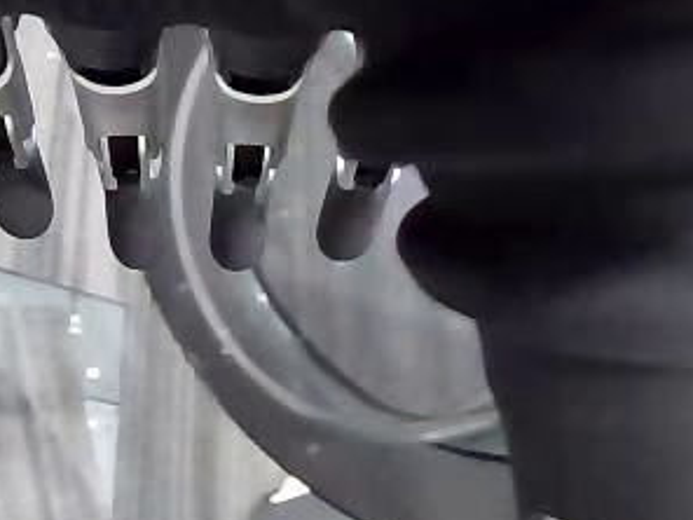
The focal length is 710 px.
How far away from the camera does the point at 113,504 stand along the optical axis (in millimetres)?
607

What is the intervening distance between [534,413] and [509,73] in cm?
2.7

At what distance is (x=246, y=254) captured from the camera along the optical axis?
210 millimetres

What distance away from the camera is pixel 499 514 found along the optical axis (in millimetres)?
388

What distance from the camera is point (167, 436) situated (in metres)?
0.67

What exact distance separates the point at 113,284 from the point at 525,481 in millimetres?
696

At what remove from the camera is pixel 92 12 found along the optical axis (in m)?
0.07

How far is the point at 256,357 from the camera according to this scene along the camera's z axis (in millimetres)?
439

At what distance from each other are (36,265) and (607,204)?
27.39 inches

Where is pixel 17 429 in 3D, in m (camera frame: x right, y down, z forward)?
(-0.291, 0.149, 0.584)

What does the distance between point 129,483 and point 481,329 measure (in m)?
0.64

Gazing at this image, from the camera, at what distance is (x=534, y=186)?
51 millimetres

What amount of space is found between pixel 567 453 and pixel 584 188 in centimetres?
2.3

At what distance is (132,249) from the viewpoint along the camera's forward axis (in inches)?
8.10

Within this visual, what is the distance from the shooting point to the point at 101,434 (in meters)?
0.63

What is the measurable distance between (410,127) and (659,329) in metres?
0.02

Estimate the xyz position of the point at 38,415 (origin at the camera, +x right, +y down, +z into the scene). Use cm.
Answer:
(-27.9, 14.0, 60.0)

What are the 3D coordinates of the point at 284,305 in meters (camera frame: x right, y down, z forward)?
(-0.039, 0.029, 0.433)
